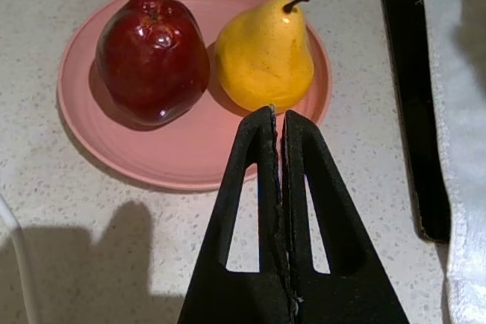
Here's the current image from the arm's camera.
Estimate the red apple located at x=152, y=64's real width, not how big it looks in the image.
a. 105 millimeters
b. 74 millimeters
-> b.
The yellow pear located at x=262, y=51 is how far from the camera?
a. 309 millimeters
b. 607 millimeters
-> a.
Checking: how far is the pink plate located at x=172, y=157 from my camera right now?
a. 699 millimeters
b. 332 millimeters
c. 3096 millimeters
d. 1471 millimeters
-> b.
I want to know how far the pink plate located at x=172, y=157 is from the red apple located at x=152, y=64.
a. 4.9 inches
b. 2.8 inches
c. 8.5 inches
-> b.
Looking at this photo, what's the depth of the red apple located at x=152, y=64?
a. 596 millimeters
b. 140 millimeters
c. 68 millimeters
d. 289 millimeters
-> d.
